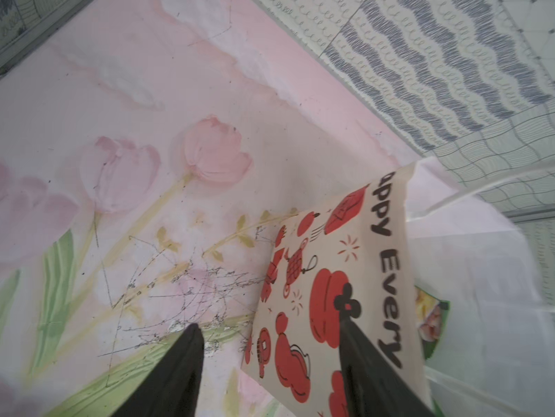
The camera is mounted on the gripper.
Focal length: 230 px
(1) Which one is deeper in the image, point <365, 253> or point <92, 338>?
Solution: It's point <92, 338>.
(2) Which one is deeper in the image, point <118, 357> or point <457, 79>?
Solution: It's point <457, 79>.
(3) Which one is deeper in the image, point <473, 157> or point <235, 381>?
Solution: It's point <473, 157>.
